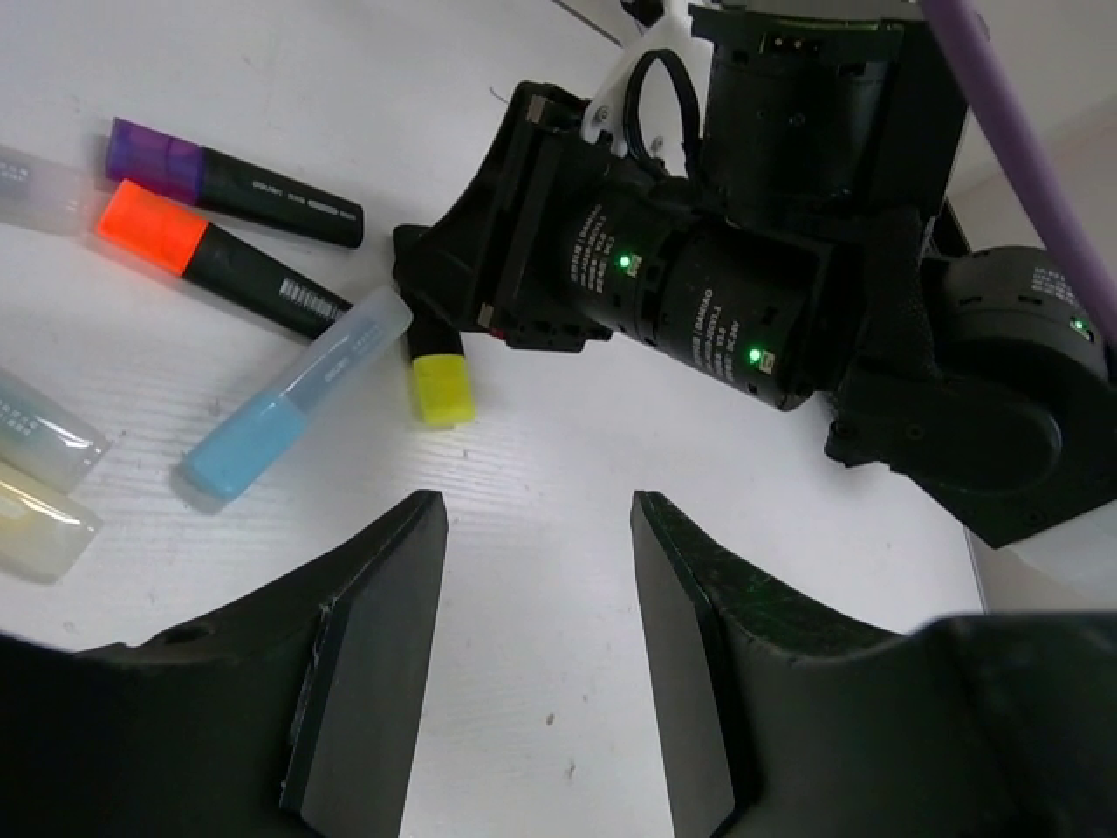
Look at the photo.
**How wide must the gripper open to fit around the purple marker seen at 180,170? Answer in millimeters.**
24 millimeters.

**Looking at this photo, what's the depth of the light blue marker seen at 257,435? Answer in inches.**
10.3 inches.

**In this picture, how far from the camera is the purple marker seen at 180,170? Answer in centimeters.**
27.3 centimeters.

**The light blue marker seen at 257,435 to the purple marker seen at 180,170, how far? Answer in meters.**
0.114 meters.

